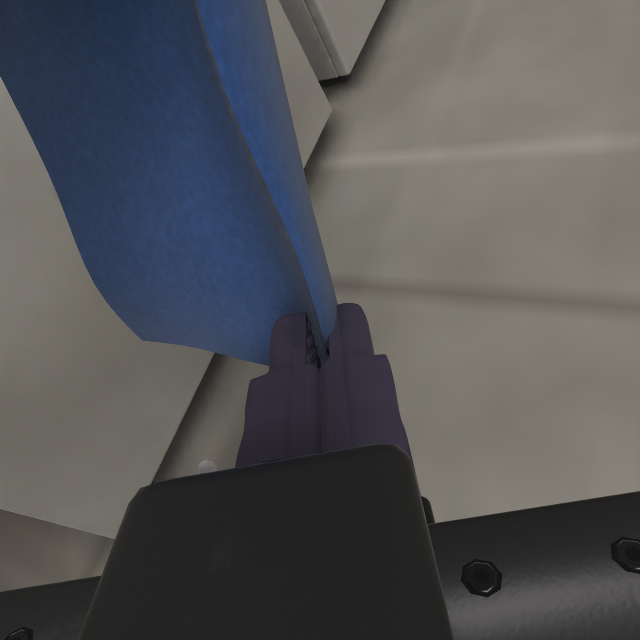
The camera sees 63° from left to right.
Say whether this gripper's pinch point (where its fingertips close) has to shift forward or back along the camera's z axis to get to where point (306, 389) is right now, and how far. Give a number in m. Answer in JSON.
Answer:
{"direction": "back", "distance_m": 0.039}

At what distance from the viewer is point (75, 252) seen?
0.428 meters

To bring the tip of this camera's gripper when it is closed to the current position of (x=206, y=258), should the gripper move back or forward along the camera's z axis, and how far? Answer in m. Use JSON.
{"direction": "forward", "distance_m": 0.027}

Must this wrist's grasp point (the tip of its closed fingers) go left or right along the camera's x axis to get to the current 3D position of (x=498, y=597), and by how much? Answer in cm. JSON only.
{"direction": "right", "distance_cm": 1.9}

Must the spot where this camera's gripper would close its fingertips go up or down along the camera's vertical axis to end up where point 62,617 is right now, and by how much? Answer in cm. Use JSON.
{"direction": "down", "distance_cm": 3.2}

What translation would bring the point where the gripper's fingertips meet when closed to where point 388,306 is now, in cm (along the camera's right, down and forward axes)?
(7.0, -2.2, 38.1)

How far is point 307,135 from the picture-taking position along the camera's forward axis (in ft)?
2.242

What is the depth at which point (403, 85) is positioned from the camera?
726 millimetres

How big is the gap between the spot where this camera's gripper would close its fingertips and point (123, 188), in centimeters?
9.8

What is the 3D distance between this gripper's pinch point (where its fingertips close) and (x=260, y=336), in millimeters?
44

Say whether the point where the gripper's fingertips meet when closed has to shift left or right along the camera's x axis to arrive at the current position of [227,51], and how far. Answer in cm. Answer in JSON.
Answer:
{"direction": "left", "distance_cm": 2.1}

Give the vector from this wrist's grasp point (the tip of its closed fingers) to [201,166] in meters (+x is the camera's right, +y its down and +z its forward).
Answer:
(-0.040, -0.058, 0.009)

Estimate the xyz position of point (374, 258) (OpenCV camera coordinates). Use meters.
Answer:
(0.061, -0.069, 0.582)

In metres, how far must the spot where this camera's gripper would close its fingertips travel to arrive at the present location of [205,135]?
0.075

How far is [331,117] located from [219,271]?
642 mm

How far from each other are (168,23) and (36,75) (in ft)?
0.219

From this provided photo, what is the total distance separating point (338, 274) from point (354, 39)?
39.6 centimetres

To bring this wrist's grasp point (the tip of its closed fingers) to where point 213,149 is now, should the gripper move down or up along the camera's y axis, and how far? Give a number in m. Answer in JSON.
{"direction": "up", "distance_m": 0.062}

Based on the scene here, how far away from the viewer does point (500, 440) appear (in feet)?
1.382

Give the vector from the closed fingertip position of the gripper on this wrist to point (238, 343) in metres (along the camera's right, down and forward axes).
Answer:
(-0.034, 0.001, 0.046)
